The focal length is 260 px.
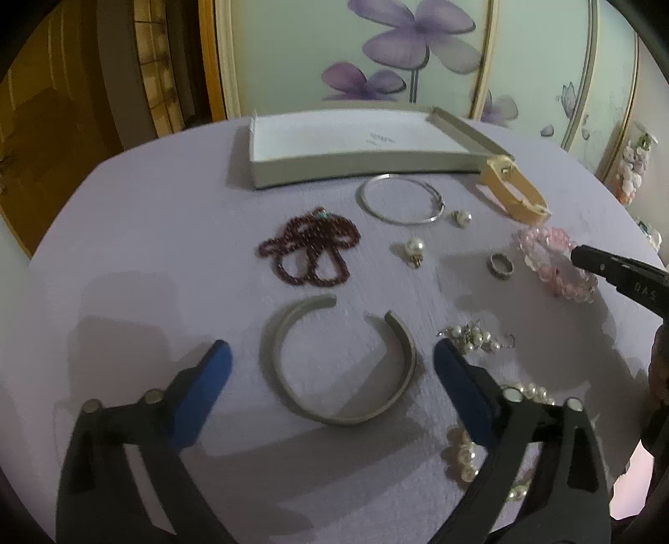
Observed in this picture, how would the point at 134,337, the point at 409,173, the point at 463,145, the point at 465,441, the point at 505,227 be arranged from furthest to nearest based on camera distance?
the point at 463,145, the point at 409,173, the point at 505,227, the point at 134,337, the point at 465,441

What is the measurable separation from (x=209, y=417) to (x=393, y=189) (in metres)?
0.212

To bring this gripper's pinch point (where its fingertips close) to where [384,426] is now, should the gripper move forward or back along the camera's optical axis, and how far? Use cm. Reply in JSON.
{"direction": "back", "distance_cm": 3.2}

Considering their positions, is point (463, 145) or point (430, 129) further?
point (430, 129)

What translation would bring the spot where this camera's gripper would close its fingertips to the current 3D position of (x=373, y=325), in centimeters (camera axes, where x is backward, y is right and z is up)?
(-0.1, 2.1, 0.8)

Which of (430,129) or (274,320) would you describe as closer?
(274,320)

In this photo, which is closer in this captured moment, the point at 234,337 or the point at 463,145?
the point at 234,337

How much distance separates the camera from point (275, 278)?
14.9 centimetres

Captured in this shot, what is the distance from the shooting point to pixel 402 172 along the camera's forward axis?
230 mm

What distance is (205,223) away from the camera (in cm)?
18.0

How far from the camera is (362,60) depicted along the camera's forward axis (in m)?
0.548

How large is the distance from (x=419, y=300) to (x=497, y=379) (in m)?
0.065

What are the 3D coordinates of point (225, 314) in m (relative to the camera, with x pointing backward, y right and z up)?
(-0.132, -0.060, -0.023)

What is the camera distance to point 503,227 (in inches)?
7.39

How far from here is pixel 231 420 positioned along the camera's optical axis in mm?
97

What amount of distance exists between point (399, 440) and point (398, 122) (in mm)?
391

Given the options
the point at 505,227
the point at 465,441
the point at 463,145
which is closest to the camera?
the point at 465,441

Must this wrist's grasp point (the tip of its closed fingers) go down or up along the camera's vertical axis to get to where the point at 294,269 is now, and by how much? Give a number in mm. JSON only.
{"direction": "up", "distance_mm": 37}

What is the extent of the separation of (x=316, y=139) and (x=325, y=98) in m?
0.507

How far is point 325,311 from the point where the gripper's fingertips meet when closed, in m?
0.016

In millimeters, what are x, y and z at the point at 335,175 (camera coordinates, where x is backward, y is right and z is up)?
(-213, 2, 85)

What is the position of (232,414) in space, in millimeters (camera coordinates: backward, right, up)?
(-99, -47, -65)

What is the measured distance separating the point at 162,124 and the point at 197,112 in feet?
3.358

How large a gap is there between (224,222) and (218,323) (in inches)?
3.36

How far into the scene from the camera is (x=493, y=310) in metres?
0.136

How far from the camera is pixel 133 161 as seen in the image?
28.3cm

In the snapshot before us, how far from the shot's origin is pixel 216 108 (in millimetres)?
556
